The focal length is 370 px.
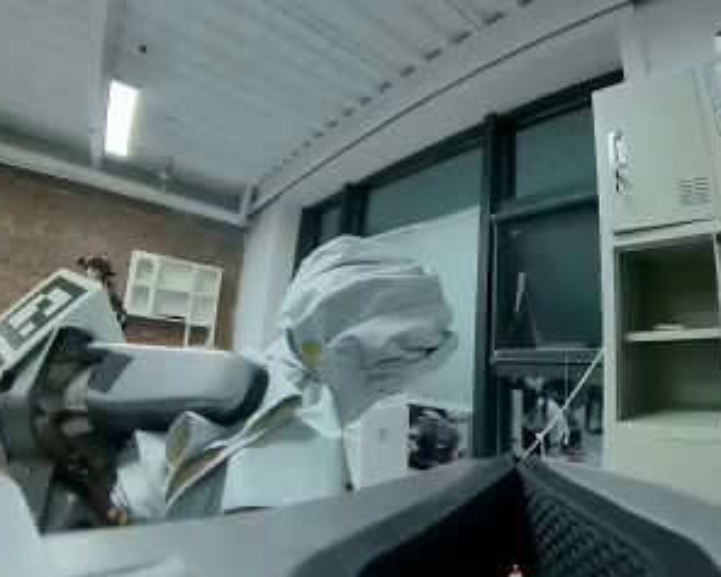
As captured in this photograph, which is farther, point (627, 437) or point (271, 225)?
point (271, 225)

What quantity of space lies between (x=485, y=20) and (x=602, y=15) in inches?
27.57

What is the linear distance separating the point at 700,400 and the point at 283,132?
364.0 centimetres

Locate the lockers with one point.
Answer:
[675, 327]

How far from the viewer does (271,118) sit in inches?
126.30

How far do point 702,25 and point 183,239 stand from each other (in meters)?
5.186

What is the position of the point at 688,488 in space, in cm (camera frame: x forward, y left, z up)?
(47.9, -60.3, -42.3)

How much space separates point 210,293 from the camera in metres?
4.756

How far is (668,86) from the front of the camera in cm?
61.4

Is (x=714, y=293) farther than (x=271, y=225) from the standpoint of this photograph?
No

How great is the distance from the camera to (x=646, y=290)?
922mm

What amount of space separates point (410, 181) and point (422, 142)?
0.381 m

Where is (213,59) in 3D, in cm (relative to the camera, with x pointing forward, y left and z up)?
(253.3, 115.5, 156.9)

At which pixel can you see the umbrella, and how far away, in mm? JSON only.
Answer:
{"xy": [359, 327], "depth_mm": 182}

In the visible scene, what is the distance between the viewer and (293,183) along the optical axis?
157.34 inches

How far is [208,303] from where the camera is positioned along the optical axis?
4.733 m

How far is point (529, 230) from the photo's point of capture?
181.3 centimetres

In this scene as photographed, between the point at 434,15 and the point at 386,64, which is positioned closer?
the point at 434,15

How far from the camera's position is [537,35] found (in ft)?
4.896
